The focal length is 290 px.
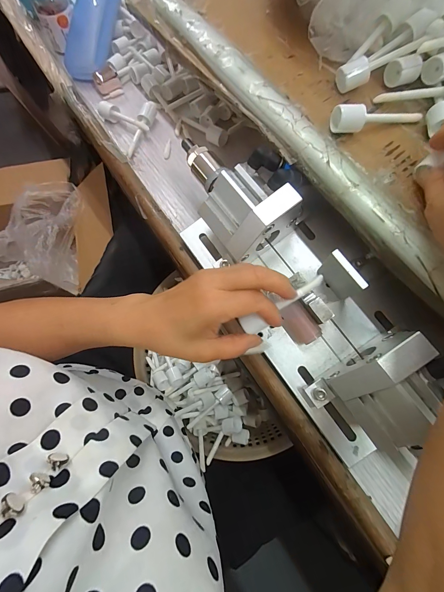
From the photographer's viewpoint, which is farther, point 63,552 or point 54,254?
point 54,254

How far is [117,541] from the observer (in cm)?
15.8

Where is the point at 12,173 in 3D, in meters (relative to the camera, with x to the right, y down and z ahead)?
(-0.657, -0.385, 0.881)

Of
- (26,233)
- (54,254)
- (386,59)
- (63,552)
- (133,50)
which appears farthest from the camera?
(26,233)

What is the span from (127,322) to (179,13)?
309 millimetres

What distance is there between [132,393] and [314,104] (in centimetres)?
33.2

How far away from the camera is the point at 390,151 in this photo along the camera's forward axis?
24.0 cm

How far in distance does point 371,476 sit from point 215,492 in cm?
33.1

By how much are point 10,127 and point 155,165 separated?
157.1cm

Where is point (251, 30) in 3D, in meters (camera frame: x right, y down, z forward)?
(0.030, -0.271, 0.286)

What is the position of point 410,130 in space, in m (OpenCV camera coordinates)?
(0.163, -0.143, 0.245)

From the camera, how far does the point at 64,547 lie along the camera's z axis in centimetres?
12.9

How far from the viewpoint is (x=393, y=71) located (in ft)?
0.81

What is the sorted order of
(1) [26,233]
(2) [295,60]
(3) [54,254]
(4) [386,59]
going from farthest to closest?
1. (1) [26,233]
2. (3) [54,254]
3. (2) [295,60]
4. (4) [386,59]

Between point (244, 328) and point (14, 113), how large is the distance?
5.829 ft

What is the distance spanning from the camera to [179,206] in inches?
13.87

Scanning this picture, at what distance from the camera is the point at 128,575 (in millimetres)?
144

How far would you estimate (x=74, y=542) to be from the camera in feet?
0.43

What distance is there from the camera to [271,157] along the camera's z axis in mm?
242

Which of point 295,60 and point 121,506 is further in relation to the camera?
point 295,60

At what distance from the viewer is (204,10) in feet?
0.98

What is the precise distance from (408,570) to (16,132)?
76.93 inches

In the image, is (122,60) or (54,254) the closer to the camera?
(122,60)
